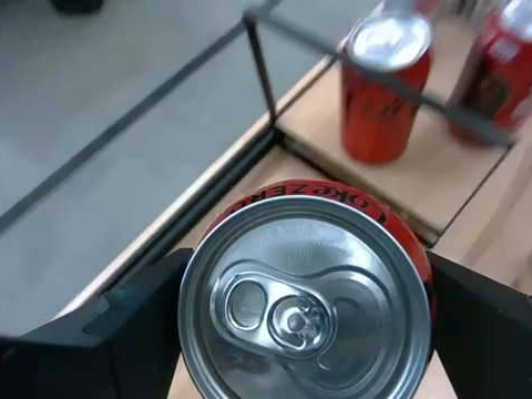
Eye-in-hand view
- To start with the rightmost of the two items in the image, which should the arm pick up, the red can seen at (528, 42) or the Coca-Cola can seen at (306, 316)?
- the red can
- Compared with the red can seen at (528, 42), which side edge of the frame is the Coca-Cola can seen at (306, 316) closer to, left or right?
- left
- Using screen coordinates where y increases downward, is the dy needed to move a cursor from the red can seen at (528, 42) to the Coca-Cola can seen at (306, 316) positive or negative?
- positive
- With focus locked on the red can seen at (528, 42), does the Coca-Cola can seen at (306, 316) sit behind the focus or in front of the focus?
- in front of the focus
- Were the photo printed and hung upside down on a wall, which of the Coca-Cola can seen at (306, 316) or the red can seen at (528, 42) would be seen nearer the ceiling?
- the Coca-Cola can
